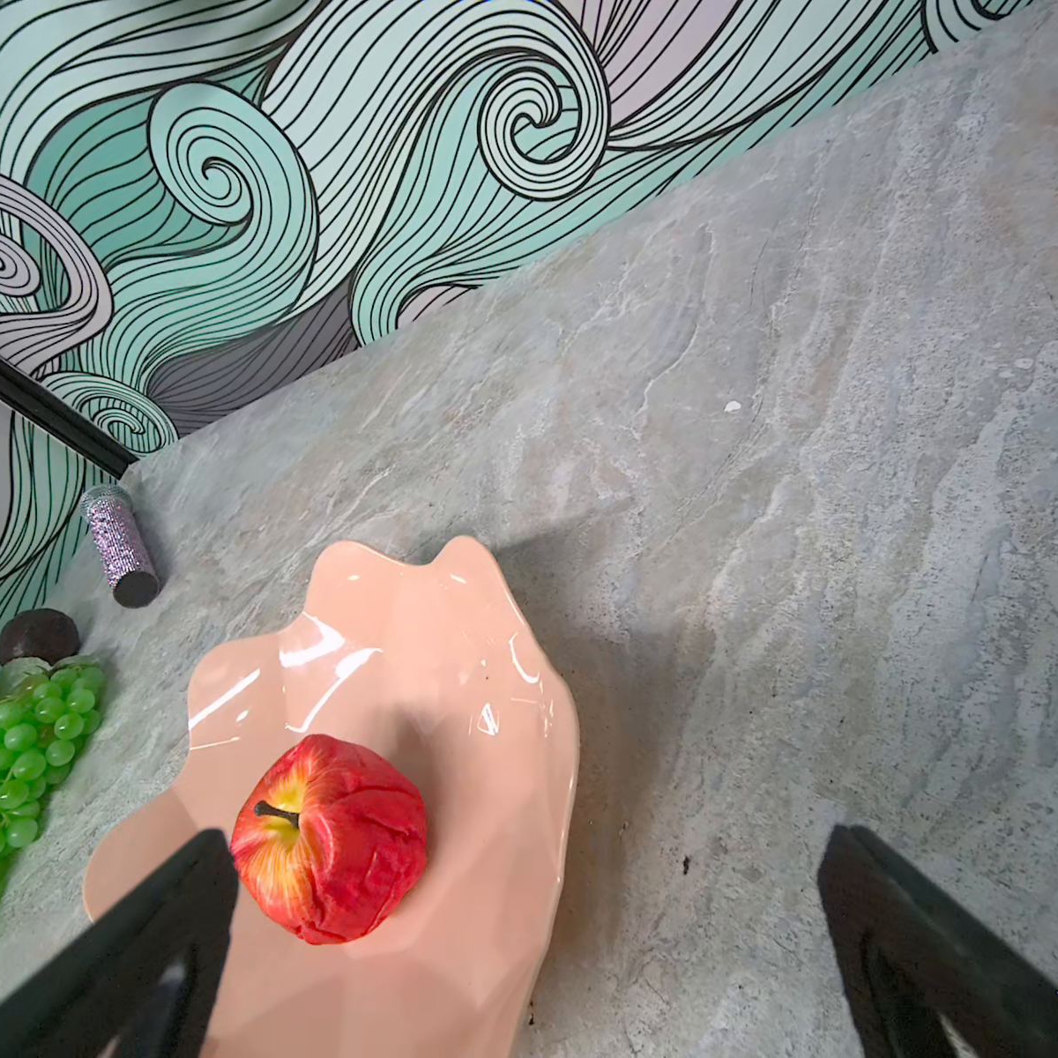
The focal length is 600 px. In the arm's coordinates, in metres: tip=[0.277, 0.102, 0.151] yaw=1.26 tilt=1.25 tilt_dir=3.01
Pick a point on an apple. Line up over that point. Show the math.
Apple: at (329, 831)
Spot straight below the gripper: (739, 975)
Offset right in the image ≈ -0.124 m
Offset up in the image ≈ 0.041 m
Image right, in the arm's axes = (cos(yaw), sin(yaw)) = (cos(1.26), sin(1.26)) = (0.306, 0.952)
Image up, in the arm's axes = (-sin(yaw), cos(yaw)) = (-0.952, 0.306)
Move = offset right × image right + offset up × image up = -0.124 × (0.306, 0.952) + 0.041 × (-0.952, 0.306) = (-0.077, -0.106) m
Target = tip + move = (0.277, 0.102) + (-0.077, -0.106) = (0.200, -0.004) m
Length of the move = √((-0.077)² + (-0.106)²) = 0.131 m
Already lined up (within 0.02 m)? 0.131 ≥ 0.02, so no
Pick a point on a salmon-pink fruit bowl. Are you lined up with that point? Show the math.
Salmon-pink fruit bowl: at (406, 666)
Spot straight below the gripper: (739, 975)
Offset right in the image ≈ -0.136 m
Offset up in the image ≈ 0.130 m
Image right, in the arm's axes = (cos(yaw), sin(yaw)) = (cos(1.26), sin(1.26)) = (0.306, 0.952)
Image up, in the arm's axes = (-sin(yaw), cos(yaw)) = (-0.952, 0.306)
Move = offset right × image right + offset up × image up = -0.136 × (0.306, 0.952) + 0.130 × (-0.952, 0.306) = (-0.165, -0.090) m
Target = tip + move = (0.277, 0.102) + (-0.165, -0.090) = (0.112, 0.012) m
Length of the move = √((-0.165)² + (-0.090)²) = 0.188 m
Lined up (within 0.02 m)? 0.188 ≥ 0.02, so no
